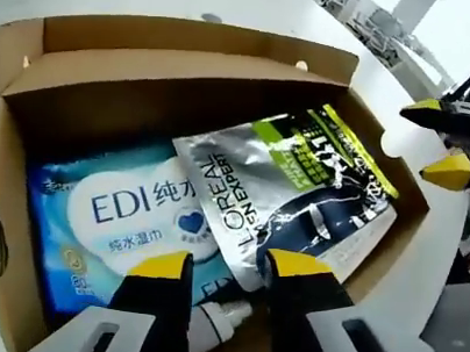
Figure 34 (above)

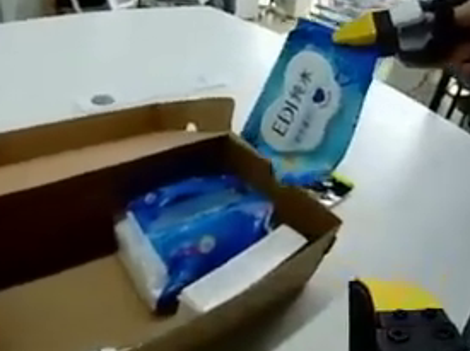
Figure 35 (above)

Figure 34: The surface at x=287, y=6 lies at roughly 0.599 metres from the camera.
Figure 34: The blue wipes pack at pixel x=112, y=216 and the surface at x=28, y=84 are 0.093 metres apart.
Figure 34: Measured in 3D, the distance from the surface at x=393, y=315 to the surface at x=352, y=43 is 0.771 metres.
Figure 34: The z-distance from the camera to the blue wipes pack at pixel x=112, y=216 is 0.135 metres.
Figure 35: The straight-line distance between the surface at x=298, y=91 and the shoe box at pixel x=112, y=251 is 0.246 metres.
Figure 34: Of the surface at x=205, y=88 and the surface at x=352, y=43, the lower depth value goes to the surface at x=205, y=88.
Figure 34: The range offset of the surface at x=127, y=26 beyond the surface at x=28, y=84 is 0.118 metres.
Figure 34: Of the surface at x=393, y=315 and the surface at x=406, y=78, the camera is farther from the surface at x=406, y=78.
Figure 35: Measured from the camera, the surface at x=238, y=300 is 0.229 metres away.
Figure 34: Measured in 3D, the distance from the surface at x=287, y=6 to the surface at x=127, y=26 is 0.595 metres.
